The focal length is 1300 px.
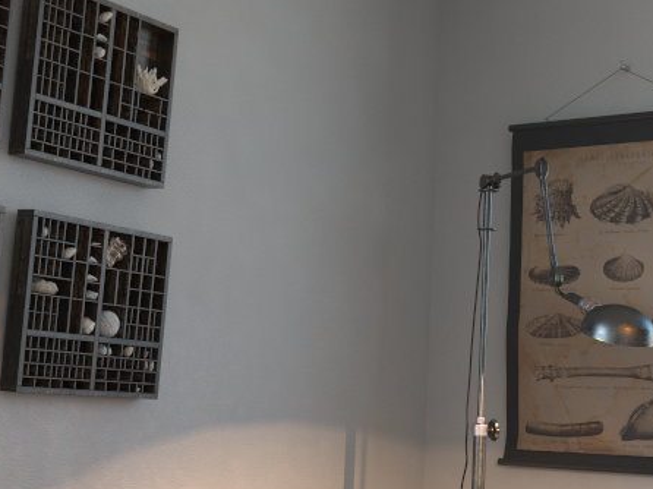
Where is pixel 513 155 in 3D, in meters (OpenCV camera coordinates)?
(0.62, -0.29, 4.35)

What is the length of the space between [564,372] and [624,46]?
1.07 meters

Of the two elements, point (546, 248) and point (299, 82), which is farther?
point (546, 248)

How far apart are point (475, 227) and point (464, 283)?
19cm

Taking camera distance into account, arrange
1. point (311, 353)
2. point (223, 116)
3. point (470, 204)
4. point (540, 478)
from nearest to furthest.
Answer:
point (223, 116), point (311, 353), point (540, 478), point (470, 204)

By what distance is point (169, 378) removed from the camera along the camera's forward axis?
3.39 metres

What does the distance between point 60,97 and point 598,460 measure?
6.74ft

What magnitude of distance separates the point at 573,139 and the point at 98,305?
183 cm

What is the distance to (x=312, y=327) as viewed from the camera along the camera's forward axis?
12.9 feet

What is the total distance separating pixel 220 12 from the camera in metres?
3.63

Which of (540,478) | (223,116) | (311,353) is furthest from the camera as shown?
(540,478)

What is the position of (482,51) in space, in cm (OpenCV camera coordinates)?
(54, -67, 453)

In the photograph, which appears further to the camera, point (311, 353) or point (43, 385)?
point (311, 353)

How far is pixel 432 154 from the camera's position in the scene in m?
4.56

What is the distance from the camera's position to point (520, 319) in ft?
14.0

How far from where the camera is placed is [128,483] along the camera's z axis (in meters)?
3.25

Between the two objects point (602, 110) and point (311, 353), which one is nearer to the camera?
point (311, 353)

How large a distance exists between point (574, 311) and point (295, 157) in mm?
1043

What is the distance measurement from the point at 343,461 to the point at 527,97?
1.38 m

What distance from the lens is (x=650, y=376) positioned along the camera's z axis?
3.98m

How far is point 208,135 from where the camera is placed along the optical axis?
357cm

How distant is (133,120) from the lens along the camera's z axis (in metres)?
3.24

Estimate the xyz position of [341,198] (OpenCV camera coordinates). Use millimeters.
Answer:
(48, -144, 4087)
